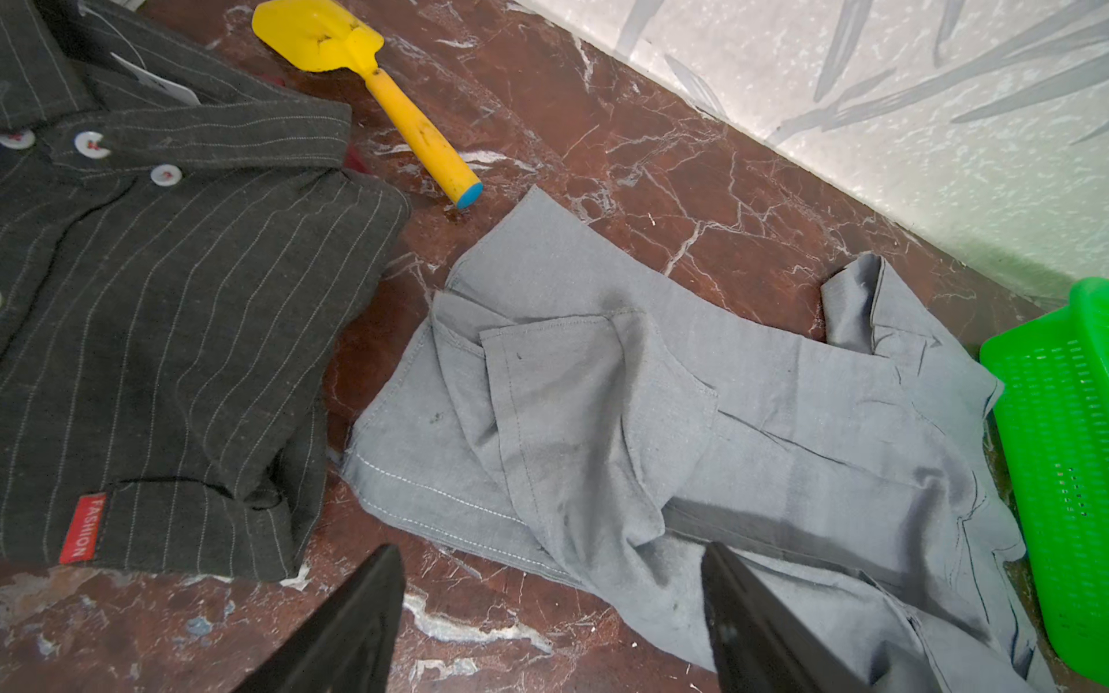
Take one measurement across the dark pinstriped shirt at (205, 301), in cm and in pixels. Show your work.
True size ≈ 25.7 cm
Endpoints: (205, 51), (205, 572)
Apparent size = 572 - 51 = 521 px
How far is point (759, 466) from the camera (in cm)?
31.7
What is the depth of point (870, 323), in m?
0.389
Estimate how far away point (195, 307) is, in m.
0.167
